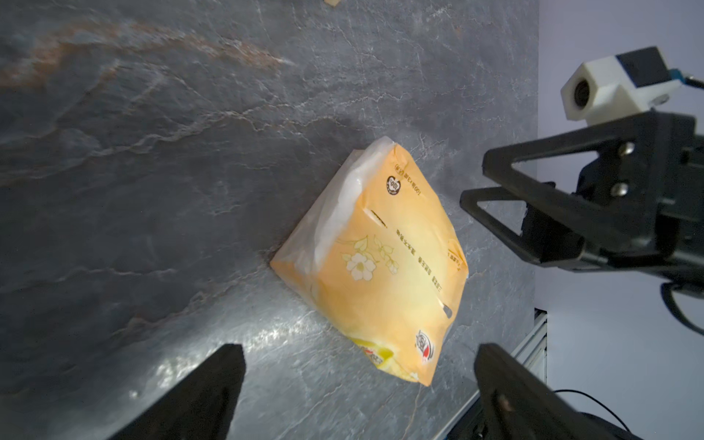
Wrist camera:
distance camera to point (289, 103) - 15 centimeters
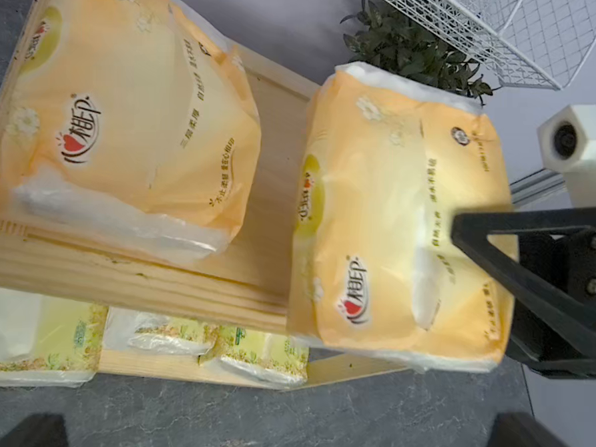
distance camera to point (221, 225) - 20 centimeters
